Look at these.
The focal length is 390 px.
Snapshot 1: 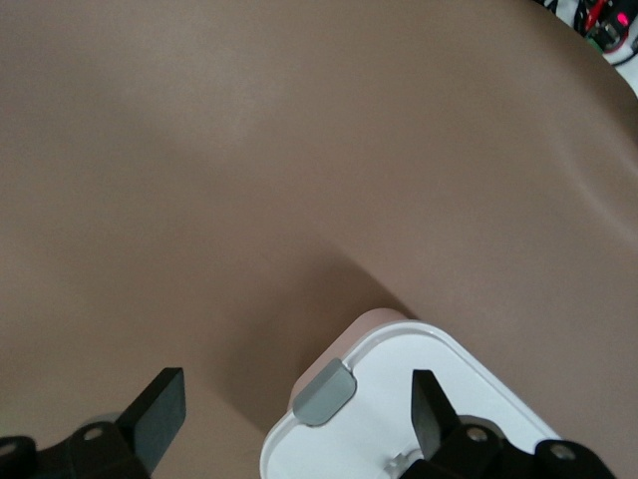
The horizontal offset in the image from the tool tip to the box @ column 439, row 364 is 118 mm right.
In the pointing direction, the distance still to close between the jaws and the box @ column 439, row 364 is 188 mm.
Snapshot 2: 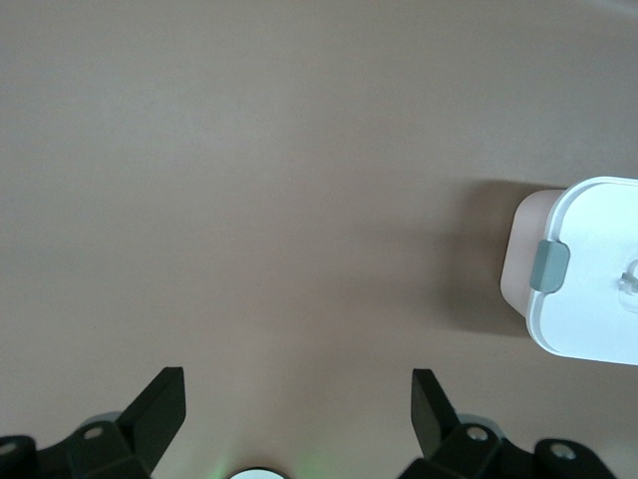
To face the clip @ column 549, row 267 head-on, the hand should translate 293 mm right and 5 mm up.
